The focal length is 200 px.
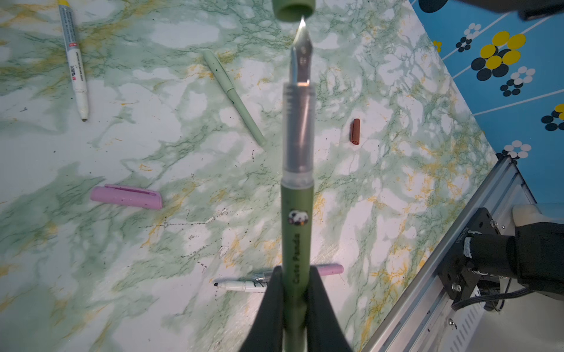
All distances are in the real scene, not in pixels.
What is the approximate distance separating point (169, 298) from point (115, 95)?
21.0cm

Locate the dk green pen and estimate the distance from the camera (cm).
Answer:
(297, 213), 6.6 cm

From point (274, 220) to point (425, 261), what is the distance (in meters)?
0.268

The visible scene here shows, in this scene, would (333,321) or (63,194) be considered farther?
(63,194)

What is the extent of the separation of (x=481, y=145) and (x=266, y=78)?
0.532m

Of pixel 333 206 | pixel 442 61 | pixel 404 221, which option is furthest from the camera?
pixel 442 61

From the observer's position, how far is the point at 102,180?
0.197 m

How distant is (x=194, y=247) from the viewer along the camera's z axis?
8.37 inches

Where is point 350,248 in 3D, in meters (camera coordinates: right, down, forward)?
(0.080, 0.115, 0.283)

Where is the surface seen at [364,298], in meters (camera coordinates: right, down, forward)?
(0.096, 0.176, 0.273)

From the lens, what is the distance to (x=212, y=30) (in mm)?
279

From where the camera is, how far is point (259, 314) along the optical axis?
0.213ft

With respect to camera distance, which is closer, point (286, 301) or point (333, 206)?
point (286, 301)

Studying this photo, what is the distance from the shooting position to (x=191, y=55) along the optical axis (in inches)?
10.21

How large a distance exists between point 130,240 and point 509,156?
79.5cm

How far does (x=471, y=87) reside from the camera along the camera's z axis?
524mm

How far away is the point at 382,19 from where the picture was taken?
44.2 centimetres

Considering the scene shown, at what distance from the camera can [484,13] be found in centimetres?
45.6
